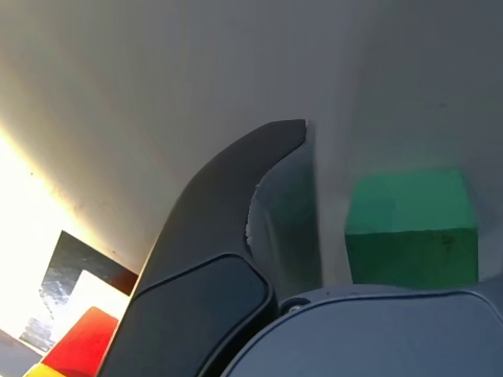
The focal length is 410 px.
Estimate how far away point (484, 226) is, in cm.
16.1
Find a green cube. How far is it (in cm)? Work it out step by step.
Position in the image: (410, 235)
Edge pixels: (345, 234), (475, 227)
Apparent size = sqrt((475 - 345)^2 + (234 - 227)^2) = 130 px
Physical size: about 3.9 cm
Distance = focal length * physical size / apparent size = 410 * 3.9 / 130 = 12.3 cm
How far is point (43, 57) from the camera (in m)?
0.164
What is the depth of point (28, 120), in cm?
17.8
